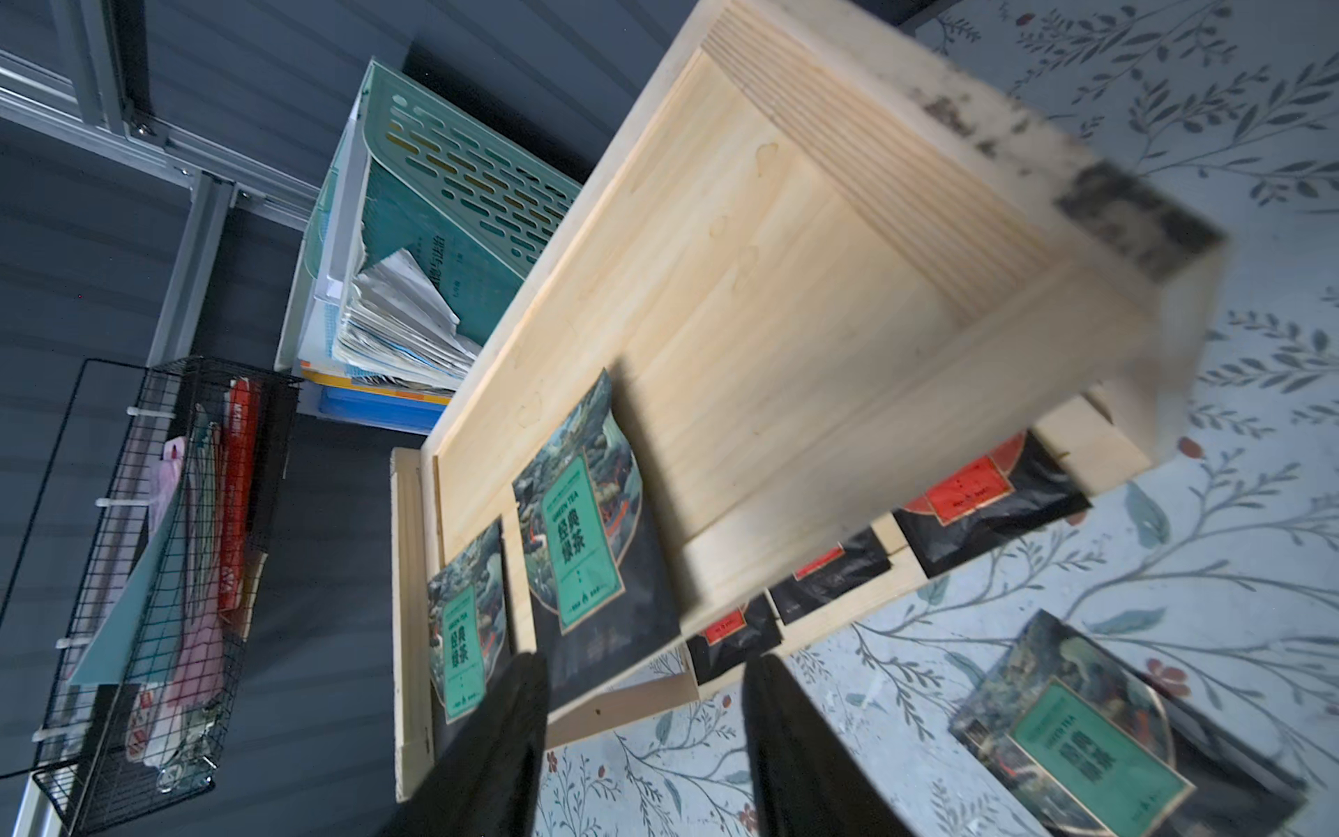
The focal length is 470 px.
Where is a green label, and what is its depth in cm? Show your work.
Location: (1123, 782)
Endpoints: (1072, 795), (1124, 732)
Span in the image = √((1124 − 1072)² + (795 − 732)²) = 82 px
Real span ≈ 3.6 cm
Distance = focal length × real span / span in the image = 470 × 3.6 / 82 = 20.6 cm
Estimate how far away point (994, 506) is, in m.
0.234
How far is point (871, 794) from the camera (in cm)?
6.3
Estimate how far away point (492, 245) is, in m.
0.429
